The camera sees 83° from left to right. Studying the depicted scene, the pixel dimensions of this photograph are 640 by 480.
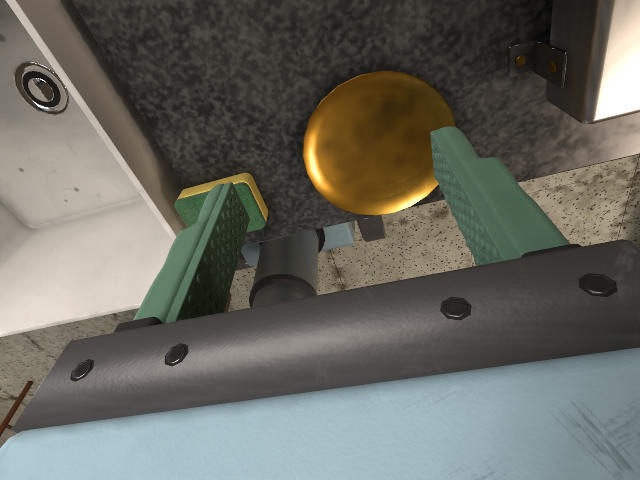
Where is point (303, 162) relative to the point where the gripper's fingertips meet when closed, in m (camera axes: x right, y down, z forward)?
(-0.024, -0.065, 0.276)

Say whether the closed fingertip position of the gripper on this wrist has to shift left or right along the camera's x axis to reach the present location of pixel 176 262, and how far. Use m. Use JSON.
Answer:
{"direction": "left", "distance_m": 0.051}

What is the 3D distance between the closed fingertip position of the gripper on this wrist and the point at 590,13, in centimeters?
25.9

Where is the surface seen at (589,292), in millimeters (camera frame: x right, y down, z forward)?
(40, 8, 54)

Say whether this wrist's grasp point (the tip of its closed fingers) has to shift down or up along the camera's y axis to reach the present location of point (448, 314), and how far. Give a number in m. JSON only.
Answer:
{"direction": "down", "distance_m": 0.037}

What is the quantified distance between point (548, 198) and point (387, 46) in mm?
1333

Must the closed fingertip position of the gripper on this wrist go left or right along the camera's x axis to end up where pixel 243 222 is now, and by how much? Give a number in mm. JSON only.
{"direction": "left", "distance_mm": 38}

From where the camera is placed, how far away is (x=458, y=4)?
0.328 meters

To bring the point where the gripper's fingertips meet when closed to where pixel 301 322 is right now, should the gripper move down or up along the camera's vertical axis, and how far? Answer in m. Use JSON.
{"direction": "down", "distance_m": 0.040}

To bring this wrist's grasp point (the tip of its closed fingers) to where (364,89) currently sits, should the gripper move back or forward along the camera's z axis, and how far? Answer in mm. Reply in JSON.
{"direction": "forward", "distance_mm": 221}

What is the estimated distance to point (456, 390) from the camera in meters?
0.048

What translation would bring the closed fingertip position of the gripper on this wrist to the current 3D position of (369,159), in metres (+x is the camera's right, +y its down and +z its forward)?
(0.052, -0.068, 0.269)

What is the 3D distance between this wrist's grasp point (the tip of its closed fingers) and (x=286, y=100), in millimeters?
265

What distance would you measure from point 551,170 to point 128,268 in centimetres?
62.8

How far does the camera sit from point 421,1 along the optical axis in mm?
327

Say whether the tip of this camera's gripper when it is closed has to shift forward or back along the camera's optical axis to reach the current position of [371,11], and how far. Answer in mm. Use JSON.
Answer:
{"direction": "forward", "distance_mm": 181}

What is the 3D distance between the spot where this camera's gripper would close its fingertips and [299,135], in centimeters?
27.3

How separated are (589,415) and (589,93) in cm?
33.3

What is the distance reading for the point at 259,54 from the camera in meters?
0.355

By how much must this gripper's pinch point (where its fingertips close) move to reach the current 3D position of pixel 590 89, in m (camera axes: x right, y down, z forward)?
(0.207, -0.092, 0.133)
